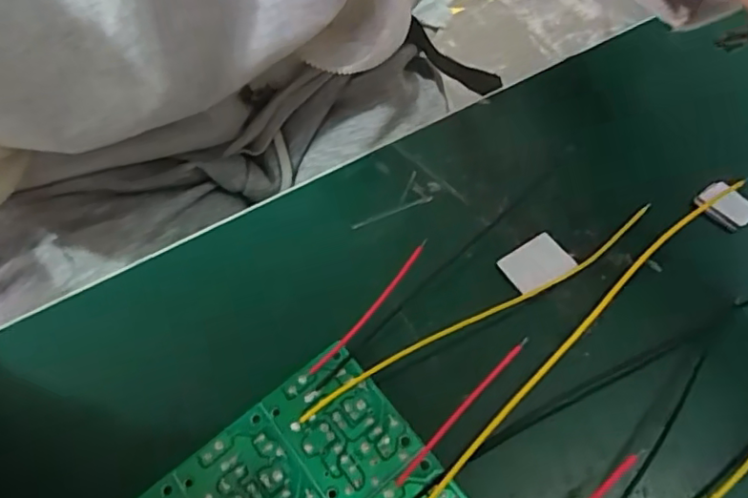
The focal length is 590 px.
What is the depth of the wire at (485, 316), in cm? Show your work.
Edges: (295, 424), (631, 227)
Physical size: about 11.1 cm
Size in pixels = sqrt((631 - 295)^2 + (424 - 227)^2) = 389 px
Distance from the camera = focal length * physical size / size in pixels = 590 * 11.1 / 389 = 16.8 cm
